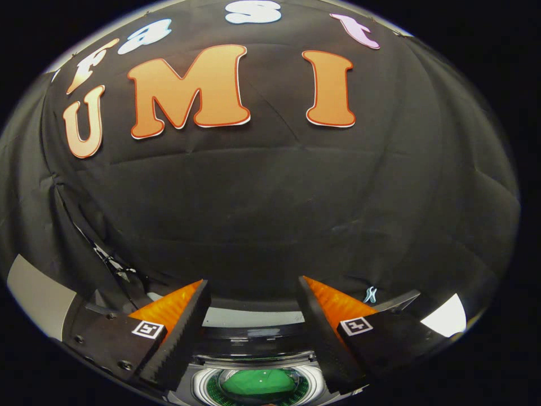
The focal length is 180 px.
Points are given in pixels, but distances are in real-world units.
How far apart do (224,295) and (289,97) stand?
1141mm

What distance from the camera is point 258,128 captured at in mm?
497

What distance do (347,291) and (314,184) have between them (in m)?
0.86

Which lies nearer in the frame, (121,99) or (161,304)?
(161,304)

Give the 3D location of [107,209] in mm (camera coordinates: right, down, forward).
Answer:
(-744, 24, 606)

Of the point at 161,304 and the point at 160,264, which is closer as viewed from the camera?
the point at 161,304

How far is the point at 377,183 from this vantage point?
0.61 meters

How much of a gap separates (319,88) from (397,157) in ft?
1.30

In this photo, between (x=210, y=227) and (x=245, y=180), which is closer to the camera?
(x=245, y=180)

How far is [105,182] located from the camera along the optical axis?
0.52 meters

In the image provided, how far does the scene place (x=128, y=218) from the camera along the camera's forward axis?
630mm

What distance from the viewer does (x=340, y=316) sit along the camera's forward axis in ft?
0.27

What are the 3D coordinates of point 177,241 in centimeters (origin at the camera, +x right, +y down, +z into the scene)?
(-39.3, 18.6, 69.6)

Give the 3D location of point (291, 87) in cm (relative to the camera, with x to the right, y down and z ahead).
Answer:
(7.2, -38.8, 43.9)

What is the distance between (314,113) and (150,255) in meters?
1.00

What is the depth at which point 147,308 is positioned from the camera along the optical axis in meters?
0.08

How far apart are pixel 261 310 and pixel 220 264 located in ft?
2.02

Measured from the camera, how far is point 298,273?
32.29 inches

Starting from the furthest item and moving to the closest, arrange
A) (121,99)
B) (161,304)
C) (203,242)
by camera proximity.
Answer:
(203,242)
(121,99)
(161,304)

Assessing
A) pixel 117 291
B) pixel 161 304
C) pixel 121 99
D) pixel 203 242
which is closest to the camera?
pixel 161 304

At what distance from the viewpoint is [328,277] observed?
2.828 feet

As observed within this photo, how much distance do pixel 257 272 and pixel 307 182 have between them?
1.718 feet

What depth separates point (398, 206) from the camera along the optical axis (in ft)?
2.12
